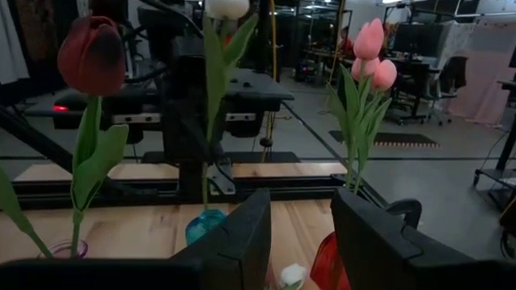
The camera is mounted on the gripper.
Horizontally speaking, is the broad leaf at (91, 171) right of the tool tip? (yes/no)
No
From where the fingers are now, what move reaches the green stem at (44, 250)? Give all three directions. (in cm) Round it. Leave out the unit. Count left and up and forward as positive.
(21, -11, 10)
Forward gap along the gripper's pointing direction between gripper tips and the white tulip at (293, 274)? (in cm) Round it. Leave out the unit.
21
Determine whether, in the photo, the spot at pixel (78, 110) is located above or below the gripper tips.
Above
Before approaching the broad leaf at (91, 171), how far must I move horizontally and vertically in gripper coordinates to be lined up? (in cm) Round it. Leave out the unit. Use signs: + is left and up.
(14, -3)
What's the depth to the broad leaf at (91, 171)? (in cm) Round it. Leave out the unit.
20
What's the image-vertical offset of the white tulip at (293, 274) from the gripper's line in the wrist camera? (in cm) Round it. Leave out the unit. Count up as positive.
-24
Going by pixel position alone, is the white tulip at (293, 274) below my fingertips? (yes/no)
Yes
